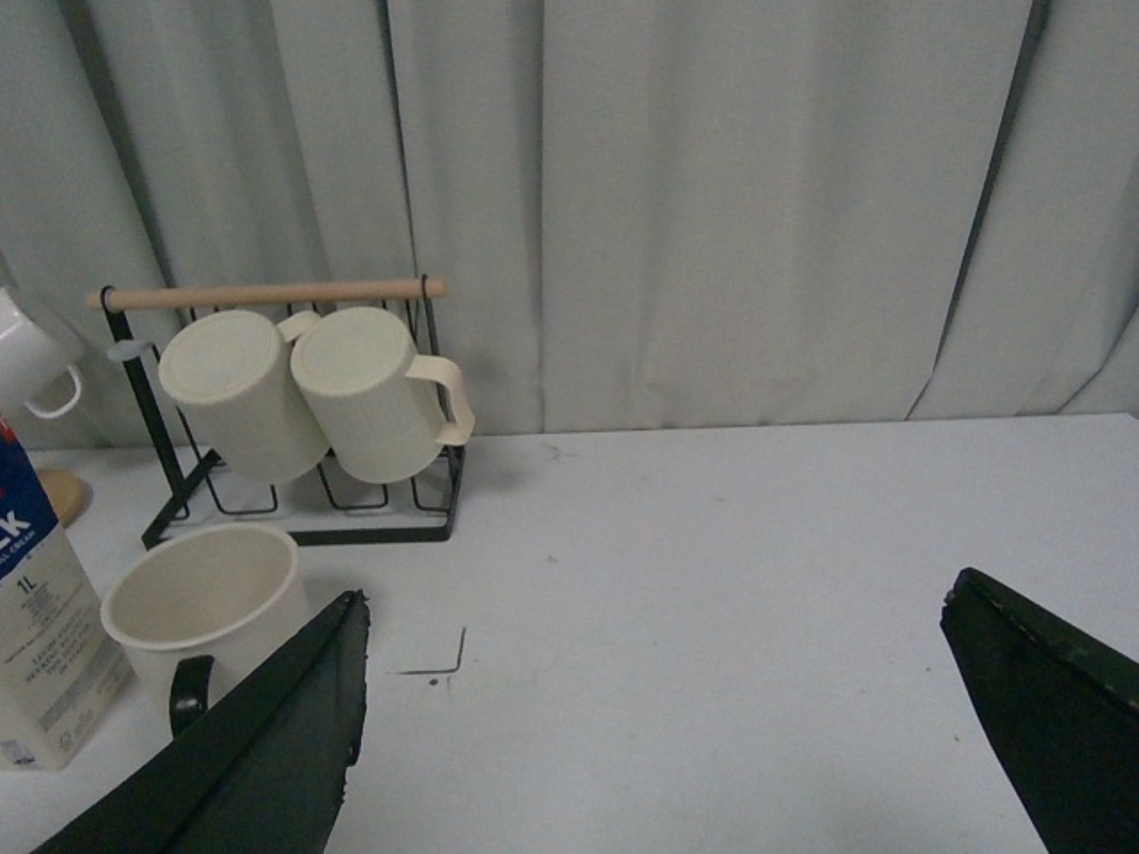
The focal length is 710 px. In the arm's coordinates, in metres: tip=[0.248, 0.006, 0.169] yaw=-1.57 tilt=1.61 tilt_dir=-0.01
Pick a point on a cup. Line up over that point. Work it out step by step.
Cup: at (201, 596)
Where the gripper would land: below the image
Error right in the image ≈ -0.226 m
Error up in the image ≈ 0.238 m
Image right, in the arm's axes = (cos(yaw), sin(yaw)) = (cos(-1.57), sin(-1.57)) = (0.001, -1.000)
Image up, in the arm's axes = (-sin(yaw), cos(yaw)) = (1.000, 0.001)
Move = error right × image right + error up × image up = -0.226 × (0.001, -1.000) + 0.238 × (1.000, 0.001) = (0.238, 0.226) m
Target = tip + move = (0.248, 0.006) + (0.238, 0.226) = (0.486, 0.232) m
Length of the move = √(0.238² + 0.226²) = 0.328 m
Already lined up (within 0.02 m)? 0.328 ≥ 0.02, so no
